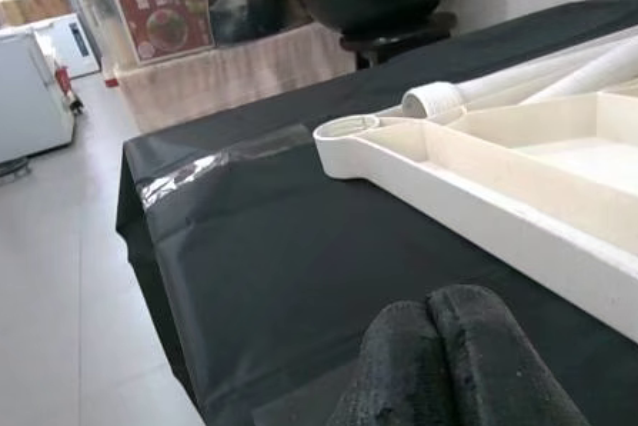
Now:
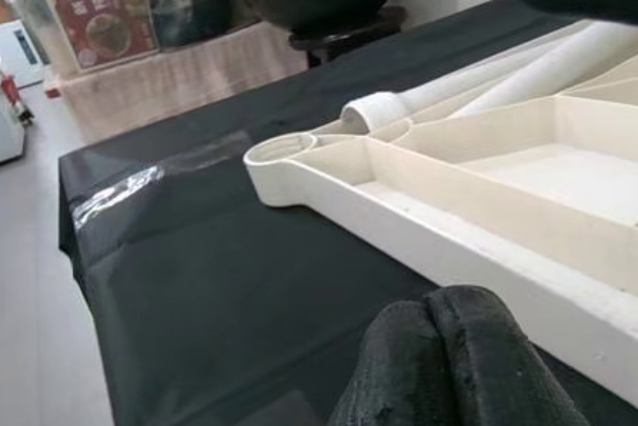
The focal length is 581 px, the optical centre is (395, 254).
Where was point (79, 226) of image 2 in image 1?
[147, 205]
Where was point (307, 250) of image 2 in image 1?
[368, 235]
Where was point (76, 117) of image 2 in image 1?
[132, 107]
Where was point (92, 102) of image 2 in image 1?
[147, 93]
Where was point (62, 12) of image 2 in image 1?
[125, 6]
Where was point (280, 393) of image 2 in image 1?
[348, 359]
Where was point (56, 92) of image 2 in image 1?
[115, 81]
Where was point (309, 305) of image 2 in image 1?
[372, 283]
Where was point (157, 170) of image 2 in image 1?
[222, 156]
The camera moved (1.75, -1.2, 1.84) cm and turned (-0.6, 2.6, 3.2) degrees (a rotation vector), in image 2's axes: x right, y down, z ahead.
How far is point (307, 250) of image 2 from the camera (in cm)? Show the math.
Match in image 1: (368, 235)
Lens distortion: small
With the camera's turn undone = (368, 235) rotated by (0.6, -2.6, -3.2) degrees = (340, 231)
Disparity in x = 340 − 307 = 33 px
Pixels from centre = 340 − 395 = -55 px
Depth = (focal length × move right − pixels from centre × move ahead) ÷ disparity = (581 × 1.75 − (-55) × 1.84) ÷ 33 = (1016.75 − (-101.2)) ÷ 33 = 1117.95 ÷ 33 = 33.9 cm
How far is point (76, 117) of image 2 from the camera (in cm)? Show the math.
Match in image 1: (132, 107)
Lens distortion: small
With the camera's turn undone = (132, 107) rotated by (0.6, -2.6, -3.2) degrees = (91, 113)
Disparity in x = 91 − 76 = 15 px
Pixels from centre = 91 − 395 = -304 px
Depth = (focal length × move right − pixels from centre × move ahead) ÷ disparity = (581 × 1.75 − (-304) × 1.84) ÷ 15 = (1016.75 − (-559.36)) ÷ 15 = 1576.11 ÷ 15 = 105.1 cm
